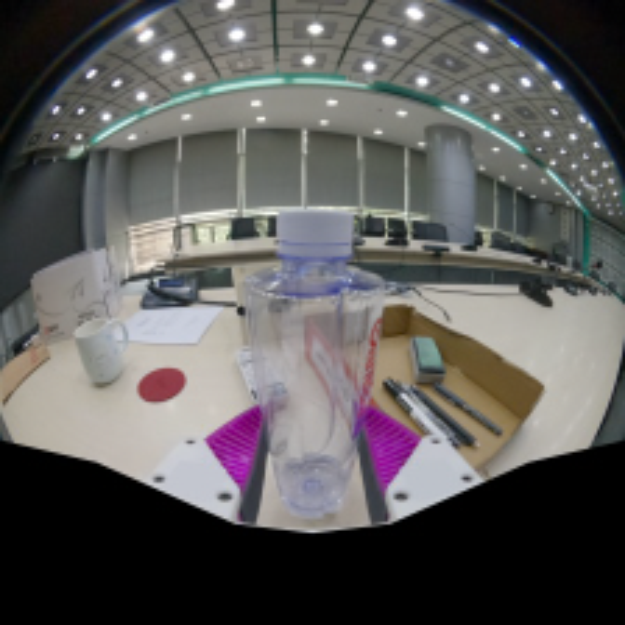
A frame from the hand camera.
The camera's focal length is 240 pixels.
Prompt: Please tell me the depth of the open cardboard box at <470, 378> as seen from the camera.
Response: Roughly 33.5 centimeters.

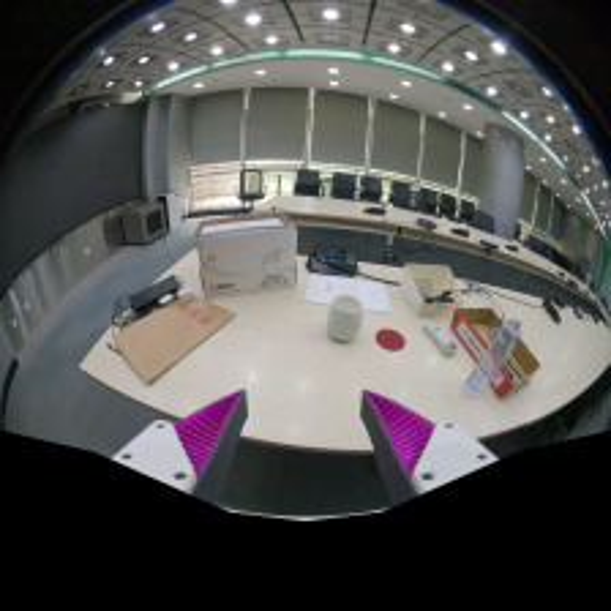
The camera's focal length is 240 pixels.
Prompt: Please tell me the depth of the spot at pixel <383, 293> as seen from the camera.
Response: Roughly 86.0 centimeters.

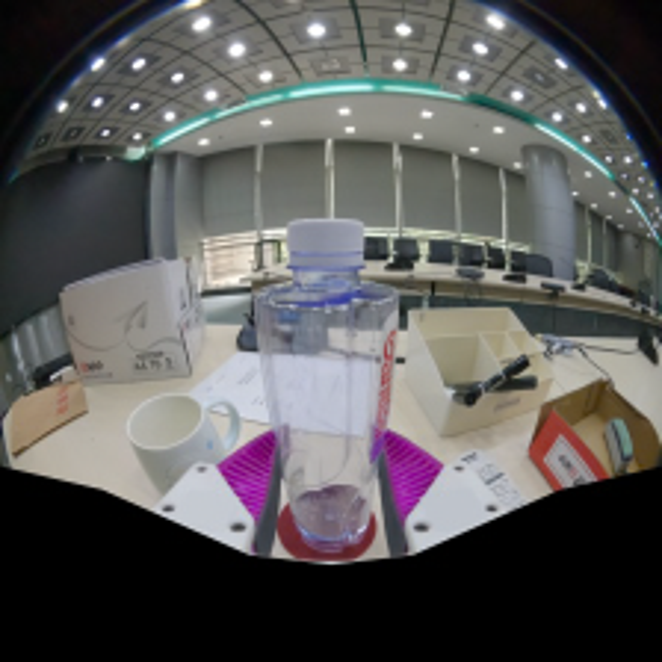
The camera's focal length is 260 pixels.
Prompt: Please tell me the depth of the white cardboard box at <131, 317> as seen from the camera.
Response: Roughly 36.1 centimeters.

